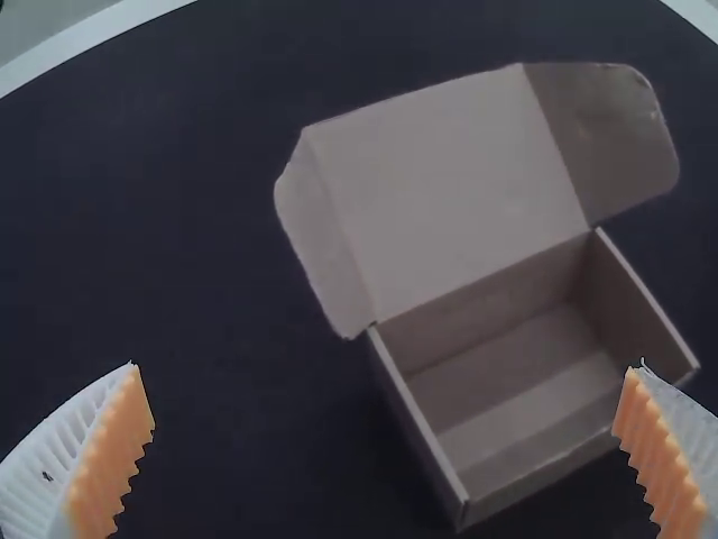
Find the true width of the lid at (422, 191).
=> 4.8 in
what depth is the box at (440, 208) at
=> 15.0 in
